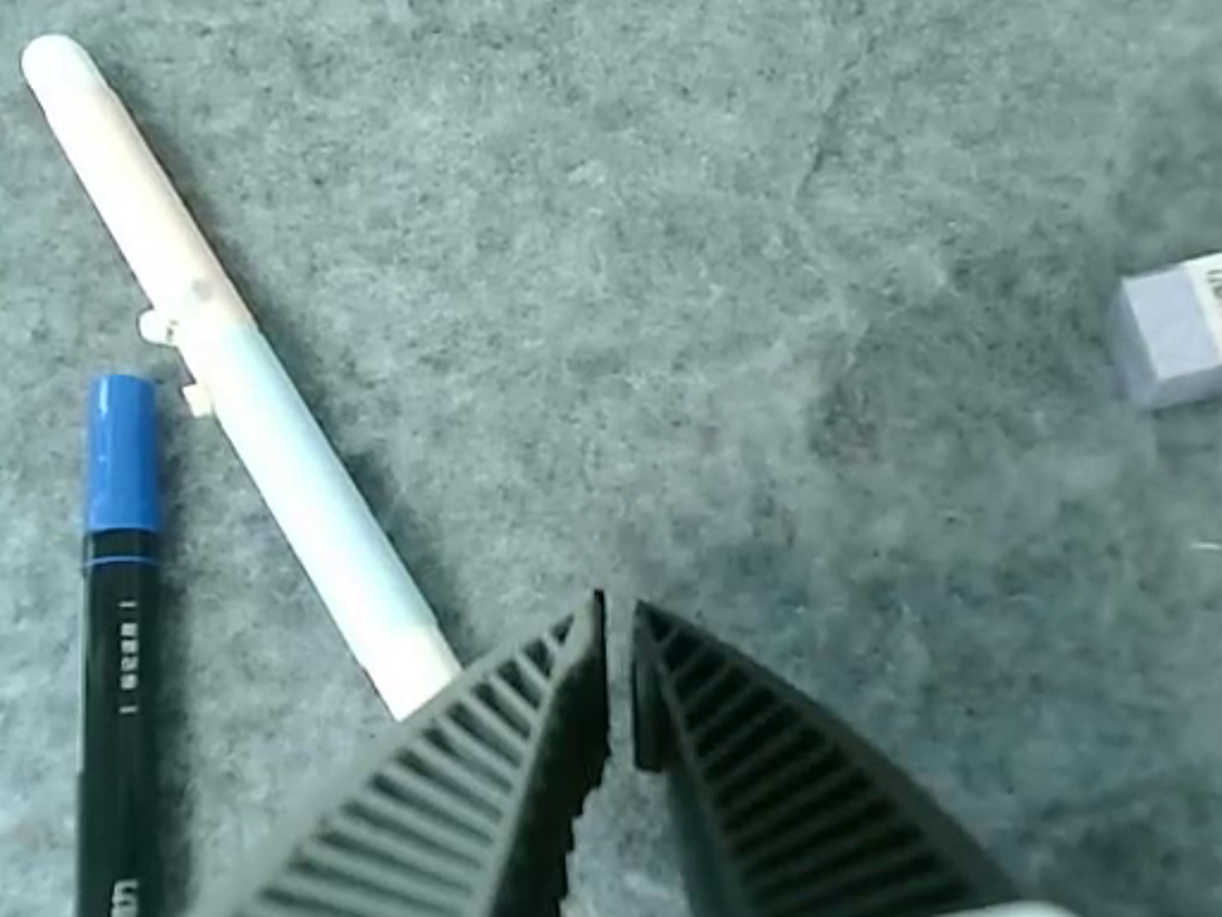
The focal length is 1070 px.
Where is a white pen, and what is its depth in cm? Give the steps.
Pixel: (242, 376)
Edge pixels: (186, 398), (271, 346)
Size in pixels = sqrt((271 - 186)**2 + (398 - 346)**2) = 100 px
Actual size ~ 1.7 cm
Depth = focal length * actual size / size in pixels = 1070 * 1.7 / 100 = 18.2 cm
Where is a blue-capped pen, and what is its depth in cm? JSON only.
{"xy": [118, 614], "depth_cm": 16.8}
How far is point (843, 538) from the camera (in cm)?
16.6
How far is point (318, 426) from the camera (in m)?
0.182
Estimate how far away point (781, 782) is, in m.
0.098
